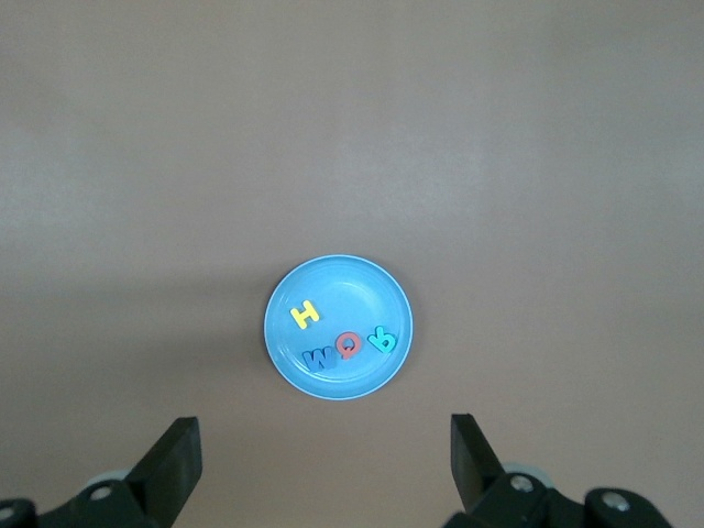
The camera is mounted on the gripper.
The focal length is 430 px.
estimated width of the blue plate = 0.196 m
